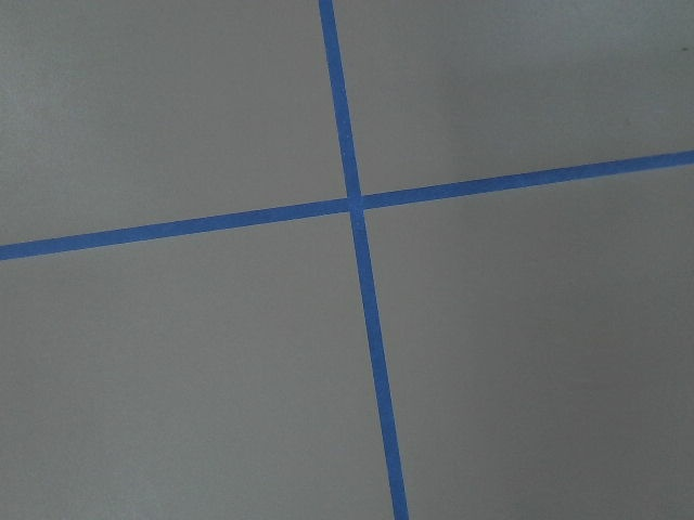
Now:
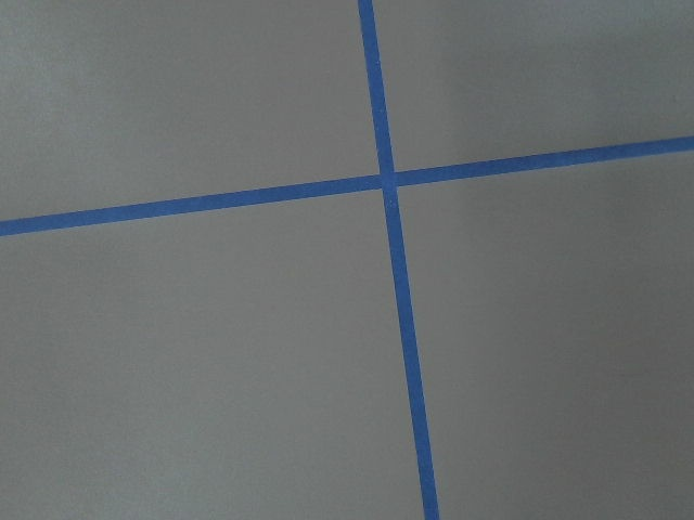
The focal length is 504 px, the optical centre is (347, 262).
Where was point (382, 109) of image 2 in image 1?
[348, 135]
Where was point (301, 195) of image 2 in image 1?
[271, 219]
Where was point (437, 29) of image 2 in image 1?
[399, 58]
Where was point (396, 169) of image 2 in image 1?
[363, 193]
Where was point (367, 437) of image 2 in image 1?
[338, 452]
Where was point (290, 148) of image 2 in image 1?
[259, 174]
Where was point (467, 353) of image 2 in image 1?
[434, 369]
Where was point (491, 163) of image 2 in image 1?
[454, 185]
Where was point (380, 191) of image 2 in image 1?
[347, 213]
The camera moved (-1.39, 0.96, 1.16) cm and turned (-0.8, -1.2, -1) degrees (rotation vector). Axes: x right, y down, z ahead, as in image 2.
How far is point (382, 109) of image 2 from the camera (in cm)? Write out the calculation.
Match in image 1: (348, 135)
Lens distortion: small
Corrected for the turn = (348, 135) rotated by (0.8, 1.2, 1) degrees = (361, 128)
Disparity in x = 361 - 382 = -21 px
Pixels from centre = 361 - 347 = 14 px
Depth = (focal length * move right - pixels from centre * move ahead) / disparity = (504 * (-1.39) - 14 * 1.16) / (-21) = (-700.56 - 16.24) / (-21) = -716.8 / (-21) = 34.1 cm
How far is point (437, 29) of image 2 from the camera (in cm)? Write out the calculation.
Match in image 1: (399, 58)
Lens distortion: small
Corrected for the turn = (399, 58) rotated by (0.8, 1.2, 1) degrees = (414, 50)
Disparity in x = 414 - 437 = -23 px
Pixels from centre = 414 - 347 = 67 px
Depth = (focal length * move right - pixels from centre * move ahead) / disparity = (504 * (-1.39) - 67 * 1.16) / (-23) = (-700.56 - 77.72) / (-23) = -778.28 / (-23) = 33.8 cm
